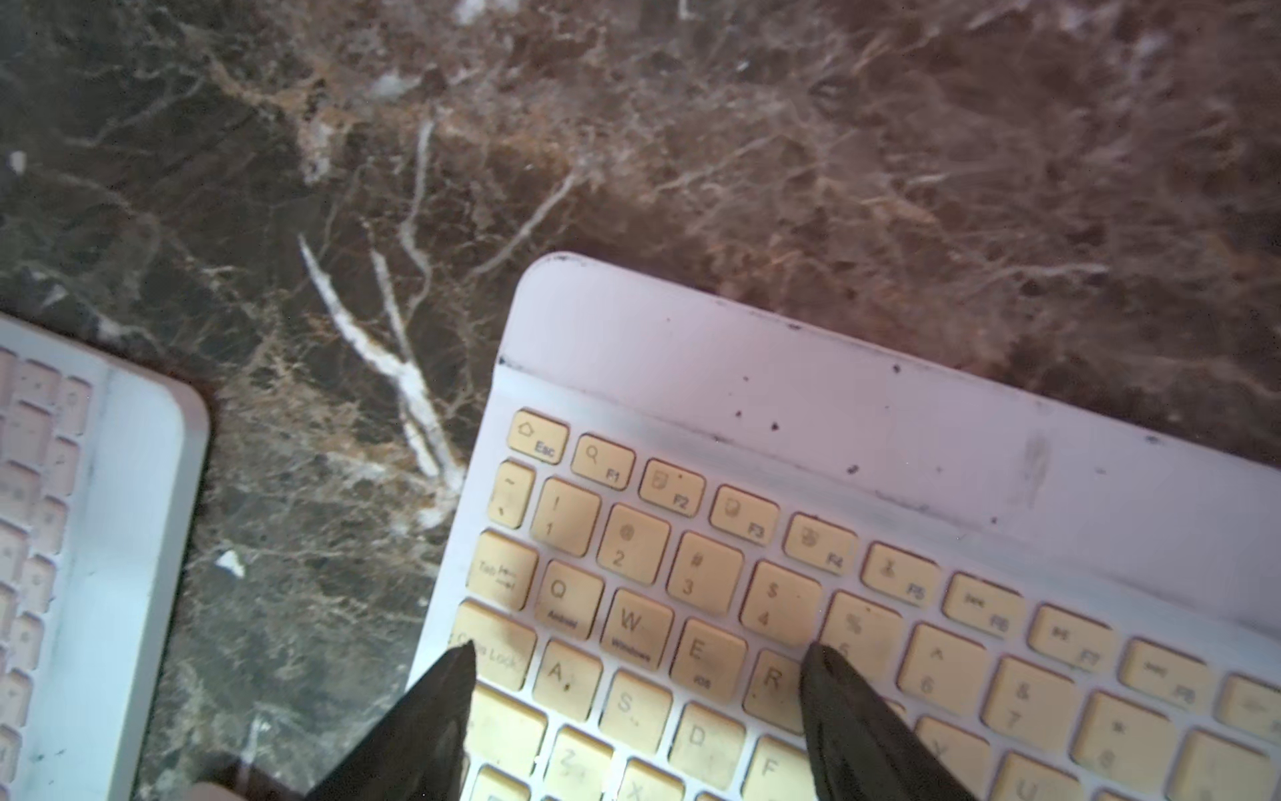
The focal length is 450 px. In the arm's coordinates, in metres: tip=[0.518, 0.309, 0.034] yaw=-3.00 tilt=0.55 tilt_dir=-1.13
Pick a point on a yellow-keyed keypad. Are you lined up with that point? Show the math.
Yellow-keyed keypad: pixel (784, 596)
Where the gripper would land: (639, 662)
Offset right in the image ≈ 0.030 m
Offset up in the image ≈ 0.015 m
Image right, in the arm's axes = (cos(yaw), sin(yaw)) = (cos(-3.00), sin(-3.00)) = (-0.990, -0.141)
Image up, in the arm's axes = (-sin(yaw), cos(yaw)) = (0.141, -0.990)
Move = offset right · image right + offset up · image up = 0.030 · (-0.990, -0.141) + 0.015 · (0.141, -0.990) = (-0.028, -0.019) m
Goal = tip + move = (0.518, 0.309) + (-0.028, -0.019) = (0.490, 0.290) m
Length of the move = √((-0.028)² + (-0.019)²) = 0.034 m
Lined up (within 0.02 m)? 0.034 ≥ 0.02, so no
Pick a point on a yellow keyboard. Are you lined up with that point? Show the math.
Yellow keyboard: pixel (656, 585)
Where the gripper would land: (639, 662)
Offset right in the image ≈ 0.003 m
Offset up in the image ≈ 0.016 m
Image right, in the arm's axes = (cos(yaw), sin(yaw)) = (cos(-3.00), sin(-3.00)) = (-0.990, -0.141)
Image up, in the arm's axes = (-sin(yaw), cos(yaw)) = (0.141, -0.990)
Move = offset right · image right + offset up · image up = 0.003 · (-0.990, -0.141) + 0.016 · (0.141, -0.990) = (-0.001, -0.016) m
Goal = tip + move = (0.518, 0.309) + (-0.001, -0.016) = (0.517, 0.293) m
Length of the move = √((-0.001)² + (-0.016)²) = 0.016 m
Lined up (within 0.02 m)? 0.016 < 0.02, so yes
